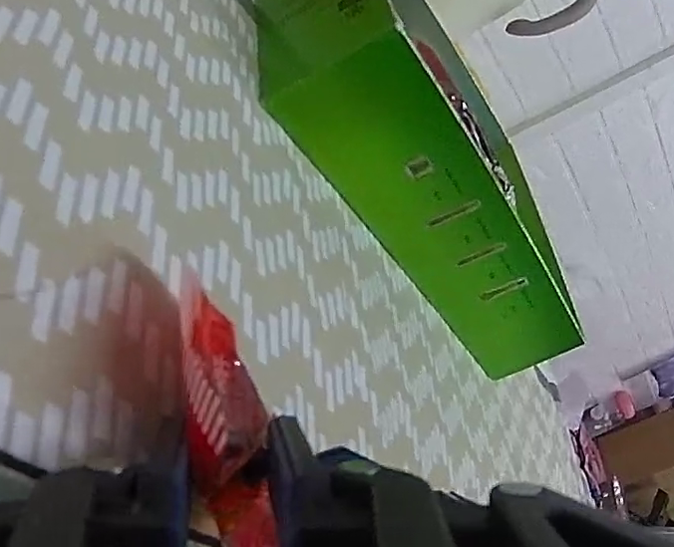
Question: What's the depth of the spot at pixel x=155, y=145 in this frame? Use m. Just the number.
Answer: 0.215

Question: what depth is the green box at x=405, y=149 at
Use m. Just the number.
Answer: 0.336

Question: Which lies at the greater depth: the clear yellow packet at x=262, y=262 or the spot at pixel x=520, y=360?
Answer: No clear yellow packet in view.

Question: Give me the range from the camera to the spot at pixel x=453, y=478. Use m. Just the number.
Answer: 0.338

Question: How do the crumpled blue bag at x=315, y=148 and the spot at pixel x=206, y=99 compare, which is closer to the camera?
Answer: Not in this picture.

